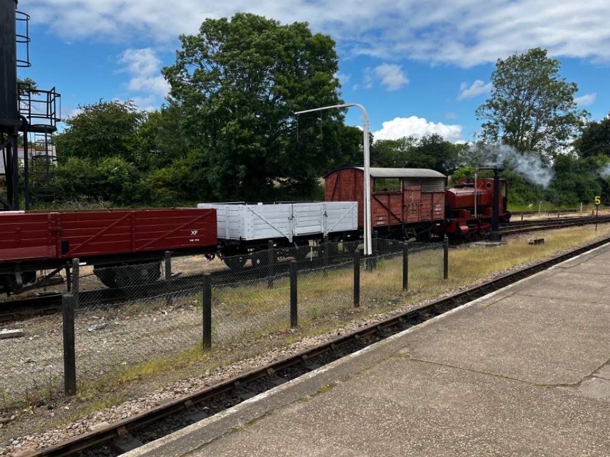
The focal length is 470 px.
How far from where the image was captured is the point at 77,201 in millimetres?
28014

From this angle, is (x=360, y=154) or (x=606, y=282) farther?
(x=360, y=154)

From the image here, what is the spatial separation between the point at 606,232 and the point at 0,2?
2935cm

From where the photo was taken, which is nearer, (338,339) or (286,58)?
(338,339)

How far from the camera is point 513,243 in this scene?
859 inches

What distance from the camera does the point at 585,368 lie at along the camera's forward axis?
625 cm

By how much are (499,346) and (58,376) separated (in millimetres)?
6365

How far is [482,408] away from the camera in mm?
5125

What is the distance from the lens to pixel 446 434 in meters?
4.60

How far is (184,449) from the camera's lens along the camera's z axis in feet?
14.6

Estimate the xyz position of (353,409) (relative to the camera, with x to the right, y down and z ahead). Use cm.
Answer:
(53, 198, 518)

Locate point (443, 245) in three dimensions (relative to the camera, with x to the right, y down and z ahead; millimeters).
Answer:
(3913, 468, 13240)

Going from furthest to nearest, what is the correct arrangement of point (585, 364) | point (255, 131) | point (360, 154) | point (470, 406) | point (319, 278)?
point (360, 154) > point (255, 131) > point (319, 278) > point (585, 364) > point (470, 406)

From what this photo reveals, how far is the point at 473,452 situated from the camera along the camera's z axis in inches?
168

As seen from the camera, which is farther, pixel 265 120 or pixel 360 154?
pixel 360 154

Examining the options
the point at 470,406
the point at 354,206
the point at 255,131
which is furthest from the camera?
the point at 255,131

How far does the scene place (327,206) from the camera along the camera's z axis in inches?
627

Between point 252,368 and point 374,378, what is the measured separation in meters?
1.71

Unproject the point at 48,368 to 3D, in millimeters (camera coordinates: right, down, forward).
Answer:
(-3689, 2015, 6885)

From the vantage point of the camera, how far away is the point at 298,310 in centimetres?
972

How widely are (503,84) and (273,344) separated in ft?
179

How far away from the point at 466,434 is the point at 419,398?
34.6 inches

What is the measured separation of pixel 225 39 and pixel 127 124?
42.2 ft
